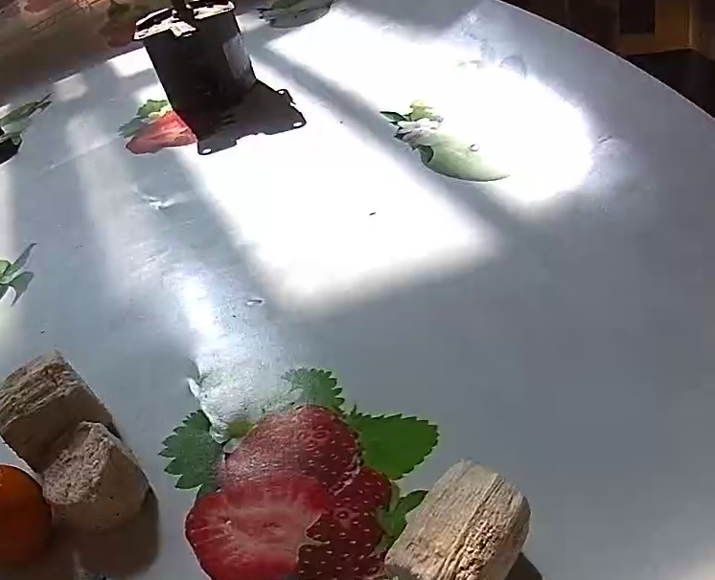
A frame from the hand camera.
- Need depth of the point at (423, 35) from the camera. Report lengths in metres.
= 0.325
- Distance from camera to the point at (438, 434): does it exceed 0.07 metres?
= Yes
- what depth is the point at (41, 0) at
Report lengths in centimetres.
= 48.3
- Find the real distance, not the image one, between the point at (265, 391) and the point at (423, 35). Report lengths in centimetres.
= 24.7
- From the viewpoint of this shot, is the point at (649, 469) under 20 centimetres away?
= Yes
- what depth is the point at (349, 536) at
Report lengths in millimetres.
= 138
